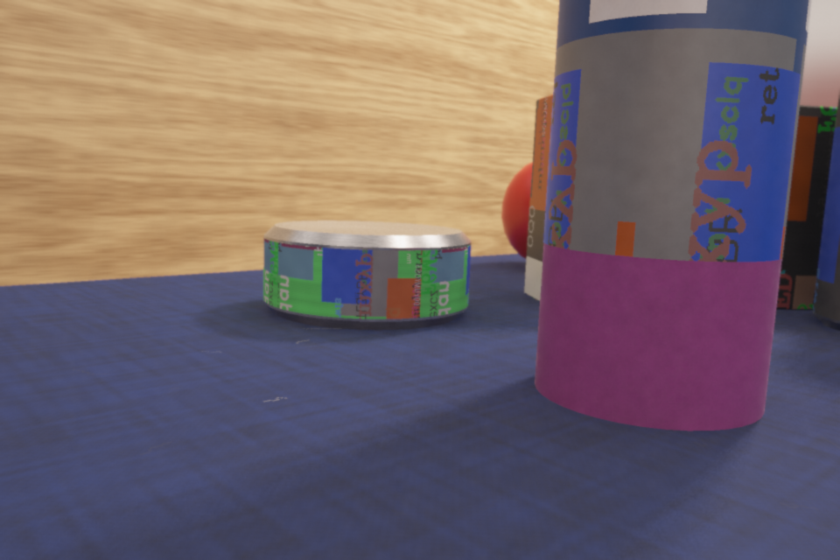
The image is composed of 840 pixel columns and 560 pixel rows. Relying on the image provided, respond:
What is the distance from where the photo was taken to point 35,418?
15.7 cm

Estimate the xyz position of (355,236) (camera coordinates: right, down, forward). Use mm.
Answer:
(-23, -16, 255)

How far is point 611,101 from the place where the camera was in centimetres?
16.4

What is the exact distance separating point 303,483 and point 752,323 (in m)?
0.110

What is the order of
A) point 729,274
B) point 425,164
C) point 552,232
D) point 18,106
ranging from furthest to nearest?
point 425,164 > point 18,106 > point 552,232 > point 729,274

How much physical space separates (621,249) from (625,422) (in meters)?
0.041

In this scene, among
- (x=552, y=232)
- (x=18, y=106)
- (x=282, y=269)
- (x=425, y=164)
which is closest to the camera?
(x=552, y=232)

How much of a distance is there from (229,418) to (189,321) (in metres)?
0.111

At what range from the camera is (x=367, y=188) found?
0.862 m

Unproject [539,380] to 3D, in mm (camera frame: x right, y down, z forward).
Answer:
(32, 27, 192)

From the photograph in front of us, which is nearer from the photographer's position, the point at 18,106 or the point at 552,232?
the point at 552,232

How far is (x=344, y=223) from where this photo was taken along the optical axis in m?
0.310

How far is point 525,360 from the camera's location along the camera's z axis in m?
0.226

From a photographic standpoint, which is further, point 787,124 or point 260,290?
point 260,290

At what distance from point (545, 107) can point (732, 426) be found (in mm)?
201

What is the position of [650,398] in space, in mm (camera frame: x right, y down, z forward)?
(54, 28, 166)

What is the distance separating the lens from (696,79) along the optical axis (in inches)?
6.10

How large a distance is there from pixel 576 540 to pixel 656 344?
2.56 inches

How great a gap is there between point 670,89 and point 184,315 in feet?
0.641

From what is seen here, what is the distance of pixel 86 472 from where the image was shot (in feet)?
0.429

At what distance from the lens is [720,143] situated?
0.157 m

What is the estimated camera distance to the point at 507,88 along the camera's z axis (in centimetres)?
100.6
